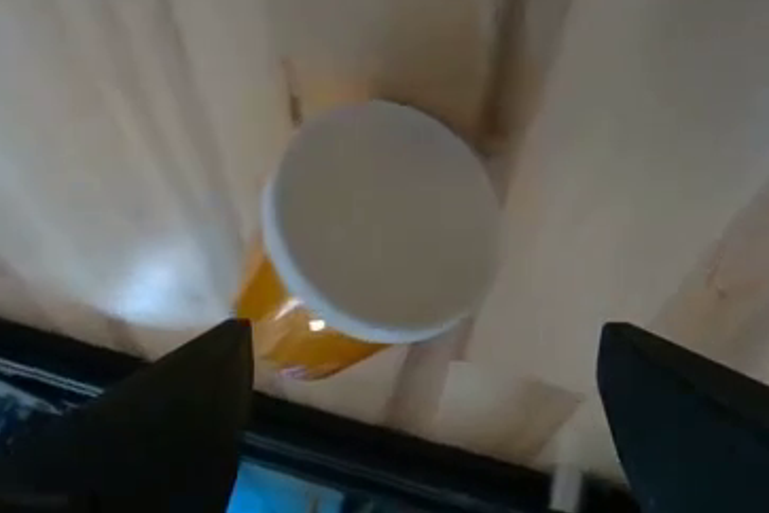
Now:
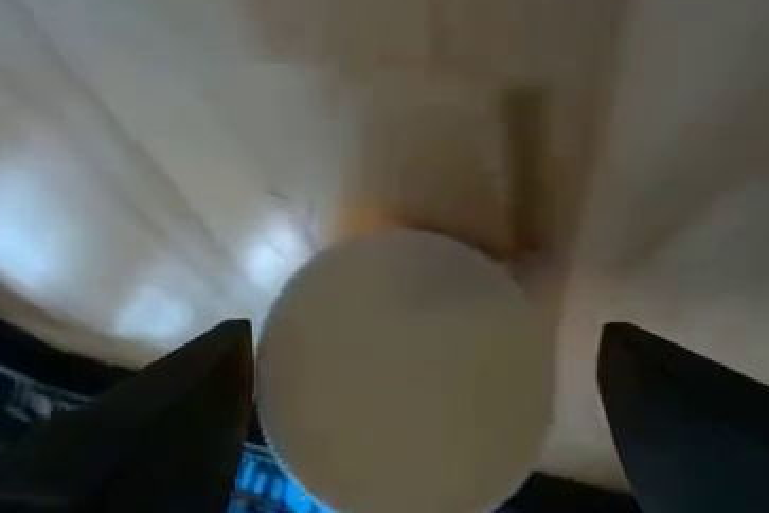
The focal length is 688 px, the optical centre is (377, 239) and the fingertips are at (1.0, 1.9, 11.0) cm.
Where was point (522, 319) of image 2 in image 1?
[482, 206]
